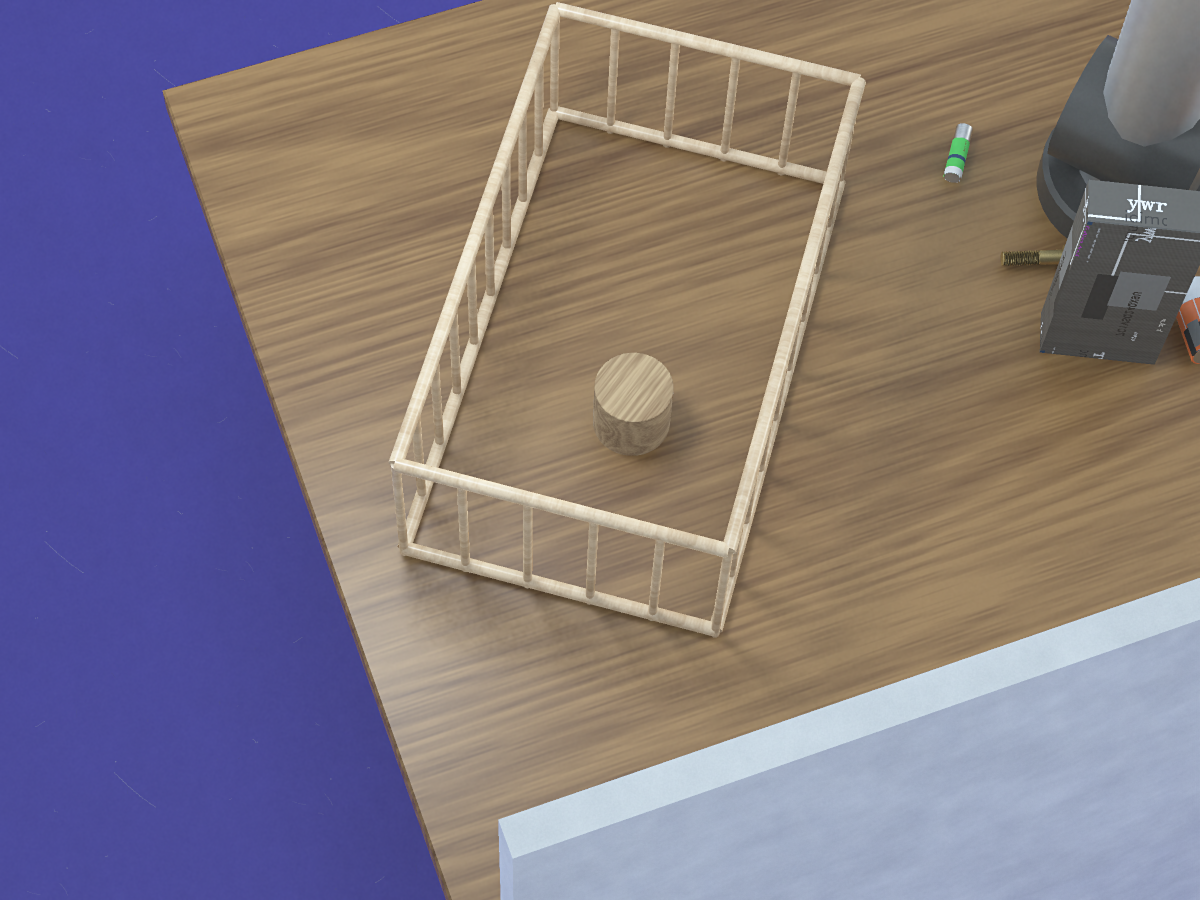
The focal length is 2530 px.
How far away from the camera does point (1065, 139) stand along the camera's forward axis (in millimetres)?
1955

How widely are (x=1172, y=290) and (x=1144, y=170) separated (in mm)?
109

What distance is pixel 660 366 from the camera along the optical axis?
6.253 ft

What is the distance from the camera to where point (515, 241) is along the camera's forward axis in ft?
6.591

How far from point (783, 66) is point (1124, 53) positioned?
25.4 centimetres

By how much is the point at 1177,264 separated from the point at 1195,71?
140 mm

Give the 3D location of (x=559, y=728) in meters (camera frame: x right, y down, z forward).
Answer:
(-0.029, 0.201, 1.831)

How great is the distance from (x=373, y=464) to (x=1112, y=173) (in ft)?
2.005

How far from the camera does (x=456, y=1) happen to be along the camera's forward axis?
2985mm

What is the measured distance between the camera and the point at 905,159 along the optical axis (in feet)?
6.771

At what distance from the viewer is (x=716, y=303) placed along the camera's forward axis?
1997 mm

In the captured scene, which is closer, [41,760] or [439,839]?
[439,839]

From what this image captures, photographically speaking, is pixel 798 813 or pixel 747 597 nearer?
pixel 798 813

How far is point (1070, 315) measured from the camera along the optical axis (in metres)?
1.929

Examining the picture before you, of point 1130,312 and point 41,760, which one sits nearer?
point 1130,312

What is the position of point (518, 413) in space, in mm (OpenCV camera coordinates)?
(-63, -28, 1948)

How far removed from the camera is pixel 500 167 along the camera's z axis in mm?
1872
